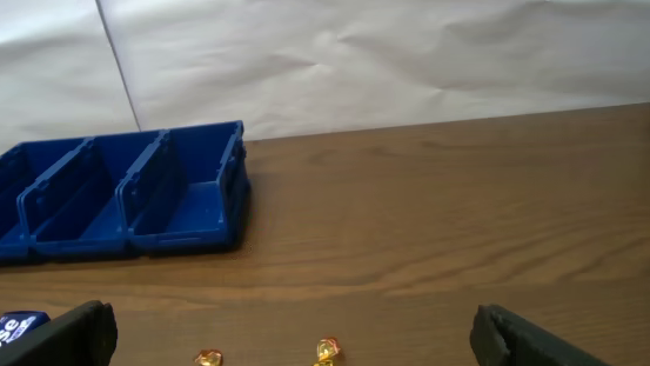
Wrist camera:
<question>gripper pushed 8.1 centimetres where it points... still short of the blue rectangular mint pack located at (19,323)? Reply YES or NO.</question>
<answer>YES.</answer>
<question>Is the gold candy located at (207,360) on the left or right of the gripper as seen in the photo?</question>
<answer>Left.</answer>
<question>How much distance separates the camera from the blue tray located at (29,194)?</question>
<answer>37.4 centimetres.</answer>
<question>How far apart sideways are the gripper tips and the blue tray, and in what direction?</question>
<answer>Left by 26.7 centimetres.</answer>
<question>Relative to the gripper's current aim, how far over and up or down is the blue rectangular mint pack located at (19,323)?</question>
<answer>Left by 22.5 centimetres, then down by 16.6 centimetres.</answer>
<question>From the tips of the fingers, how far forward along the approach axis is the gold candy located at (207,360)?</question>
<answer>10.7 centimetres.</answer>
